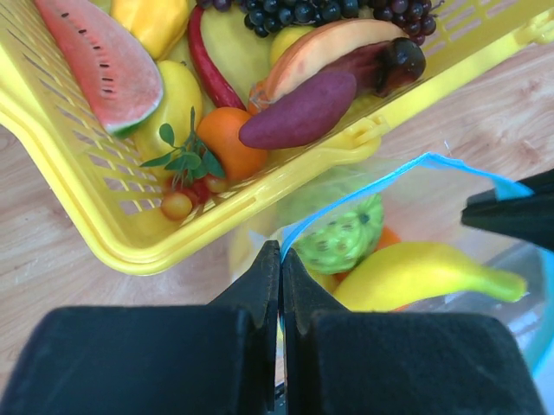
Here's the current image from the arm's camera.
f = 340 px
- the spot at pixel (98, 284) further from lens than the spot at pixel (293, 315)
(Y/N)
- Y
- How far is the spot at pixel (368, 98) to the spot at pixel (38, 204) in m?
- roughly 0.394 meters
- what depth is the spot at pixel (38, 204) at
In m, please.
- roughly 0.358 meters
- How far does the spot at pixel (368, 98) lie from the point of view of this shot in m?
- roughly 0.416 meters
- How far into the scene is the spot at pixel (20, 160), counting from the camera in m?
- roughly 0.355 meters
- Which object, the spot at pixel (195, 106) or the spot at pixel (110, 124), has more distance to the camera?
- the spot at pixel (195, 106)
